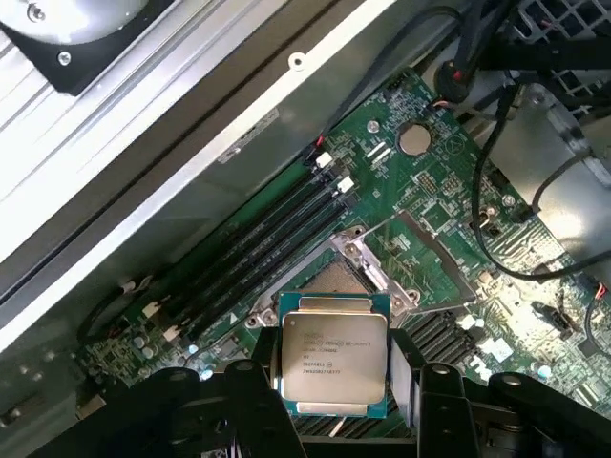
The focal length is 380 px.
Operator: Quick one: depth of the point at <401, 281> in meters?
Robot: 0.253
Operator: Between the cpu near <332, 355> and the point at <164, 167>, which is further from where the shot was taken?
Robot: cpu near <332, 355>
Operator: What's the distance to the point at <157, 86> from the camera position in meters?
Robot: 0.279
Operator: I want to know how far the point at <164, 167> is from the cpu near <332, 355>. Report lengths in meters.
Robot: 0.088
